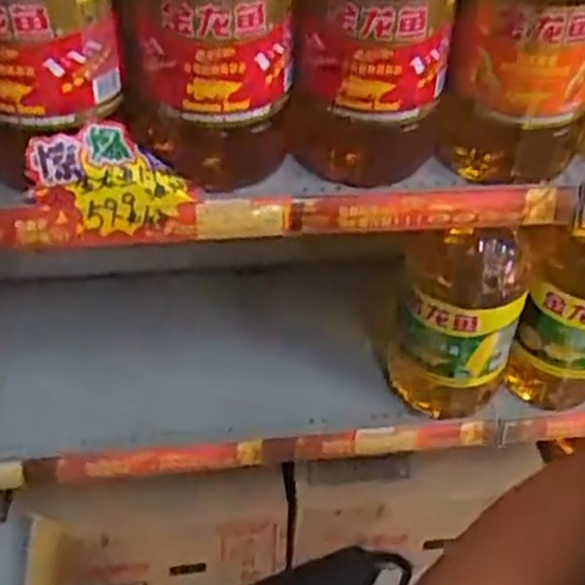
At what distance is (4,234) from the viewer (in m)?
0.79

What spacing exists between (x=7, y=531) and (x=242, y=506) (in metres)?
0.41

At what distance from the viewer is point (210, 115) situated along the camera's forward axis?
0.77 meters

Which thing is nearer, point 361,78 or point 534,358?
point 361,78

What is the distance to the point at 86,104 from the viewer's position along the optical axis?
0.76 m

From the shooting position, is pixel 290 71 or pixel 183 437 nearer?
pixel 290 71

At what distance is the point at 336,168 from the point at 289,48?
0.534 feet

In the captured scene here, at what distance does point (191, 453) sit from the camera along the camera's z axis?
3.620 feet

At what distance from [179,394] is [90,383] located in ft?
0.42

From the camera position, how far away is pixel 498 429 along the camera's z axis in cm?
115.1

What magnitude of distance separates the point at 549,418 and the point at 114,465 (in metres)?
0.61

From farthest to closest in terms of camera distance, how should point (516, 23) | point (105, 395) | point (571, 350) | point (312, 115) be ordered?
point (105, 395)
point (571, 350)
point (312, 115)
point (516, 23)

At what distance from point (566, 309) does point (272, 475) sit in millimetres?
512

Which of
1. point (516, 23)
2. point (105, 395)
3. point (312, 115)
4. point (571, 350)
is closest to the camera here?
point (516, 23)

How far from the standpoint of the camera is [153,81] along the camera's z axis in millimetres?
778

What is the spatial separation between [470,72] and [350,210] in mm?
180

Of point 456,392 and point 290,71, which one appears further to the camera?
point 456,392

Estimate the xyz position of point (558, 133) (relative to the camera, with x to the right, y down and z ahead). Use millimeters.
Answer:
(272, -163, 819)

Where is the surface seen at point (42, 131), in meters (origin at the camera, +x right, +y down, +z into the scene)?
(-0.228, -0.147, 0.760)

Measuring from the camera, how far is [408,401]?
1191 mm

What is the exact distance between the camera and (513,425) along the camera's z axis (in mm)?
1153

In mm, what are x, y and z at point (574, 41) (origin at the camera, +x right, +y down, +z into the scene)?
(259, -231, 731)

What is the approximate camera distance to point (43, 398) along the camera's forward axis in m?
1.20
